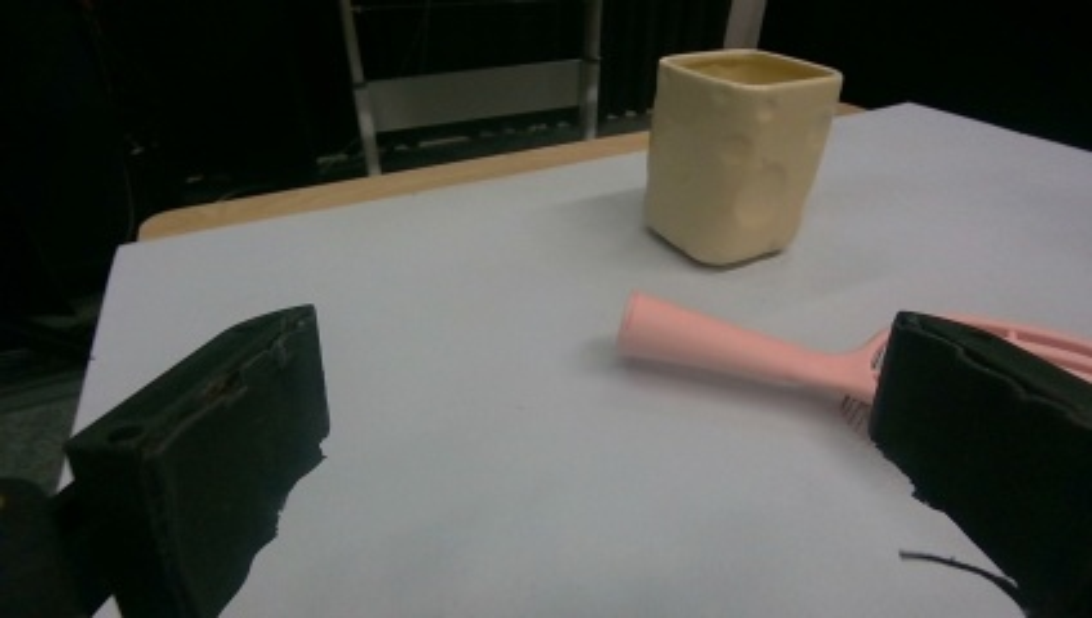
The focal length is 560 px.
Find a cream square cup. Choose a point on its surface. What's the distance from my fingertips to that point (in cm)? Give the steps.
Where the fingertips would meet: at (593, 346), depth ≈ 11.4 cm
Cream square cup: at (745, 106), depth ≈ 28.8 cm
Forward = object depth − fingertip depth = 28.8 − 11.4 = 17.4 cm
Right of the fingertips ≈ 9.3 cm
Down from the fingertips ≈ -11.2 cm
Total distance = √(forward² + right² + down²) = √(17.4² + 9.3² + (-11.2)²) = 22.7 cm
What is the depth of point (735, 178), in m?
0.309
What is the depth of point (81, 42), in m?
1.024
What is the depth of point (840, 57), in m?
1.128
